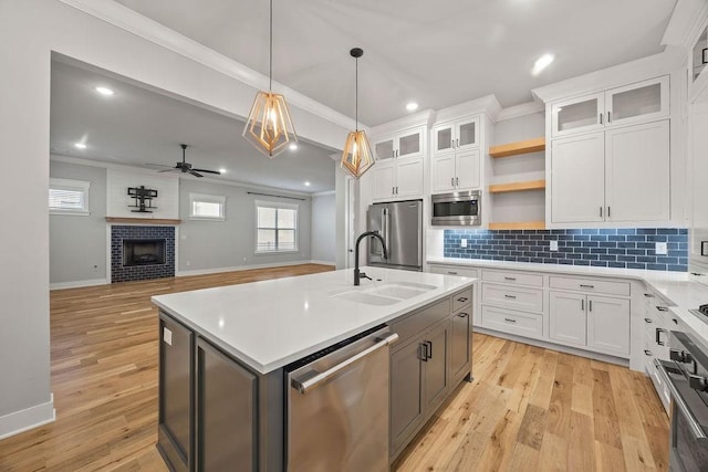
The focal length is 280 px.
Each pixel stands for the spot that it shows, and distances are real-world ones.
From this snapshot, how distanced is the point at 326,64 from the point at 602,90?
2.75 meters

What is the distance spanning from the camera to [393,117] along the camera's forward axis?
4.05m

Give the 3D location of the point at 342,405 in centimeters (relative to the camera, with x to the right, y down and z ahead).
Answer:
(-4, 64, 108)

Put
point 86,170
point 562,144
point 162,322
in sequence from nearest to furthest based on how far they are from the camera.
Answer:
point 162,322, point 562,144, point 86,170

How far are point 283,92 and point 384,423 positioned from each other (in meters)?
3.26

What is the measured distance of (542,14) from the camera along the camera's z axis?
2.10m

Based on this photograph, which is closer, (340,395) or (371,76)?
(340,395)

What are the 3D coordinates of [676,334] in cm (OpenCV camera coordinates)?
(141, 43, 125)

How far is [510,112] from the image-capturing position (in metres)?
3.66

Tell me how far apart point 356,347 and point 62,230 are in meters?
7.80

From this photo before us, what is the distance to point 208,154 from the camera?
578 centimetres

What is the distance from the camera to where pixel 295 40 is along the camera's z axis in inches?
94.4

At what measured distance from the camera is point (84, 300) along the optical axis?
16.6 ft

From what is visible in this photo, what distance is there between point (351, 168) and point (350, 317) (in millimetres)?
1508

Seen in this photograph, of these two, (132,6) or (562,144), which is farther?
(562,144)

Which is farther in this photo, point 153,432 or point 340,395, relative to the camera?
point 153,432

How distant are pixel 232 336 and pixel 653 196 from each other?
3618mm

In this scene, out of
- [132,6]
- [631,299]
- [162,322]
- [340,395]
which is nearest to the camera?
[340,395]

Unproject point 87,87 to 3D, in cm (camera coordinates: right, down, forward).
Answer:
(-297, -165, 317)

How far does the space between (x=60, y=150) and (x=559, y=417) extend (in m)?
8.54

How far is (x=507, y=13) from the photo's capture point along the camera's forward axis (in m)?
2.10

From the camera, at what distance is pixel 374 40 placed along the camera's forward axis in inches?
94.7

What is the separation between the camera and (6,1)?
1.67 metres
